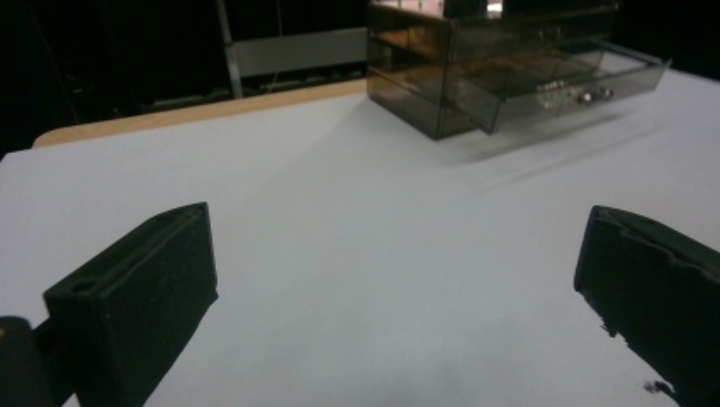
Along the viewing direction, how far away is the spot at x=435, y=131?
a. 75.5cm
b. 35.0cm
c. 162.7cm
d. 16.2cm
b
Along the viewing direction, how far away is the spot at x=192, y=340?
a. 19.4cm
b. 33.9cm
a
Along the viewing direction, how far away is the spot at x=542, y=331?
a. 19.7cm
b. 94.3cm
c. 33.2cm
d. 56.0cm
a
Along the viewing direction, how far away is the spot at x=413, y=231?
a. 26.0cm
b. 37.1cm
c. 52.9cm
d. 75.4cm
a
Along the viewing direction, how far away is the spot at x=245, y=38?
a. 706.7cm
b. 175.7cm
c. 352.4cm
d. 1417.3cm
b
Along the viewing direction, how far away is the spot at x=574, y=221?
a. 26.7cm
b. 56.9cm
a
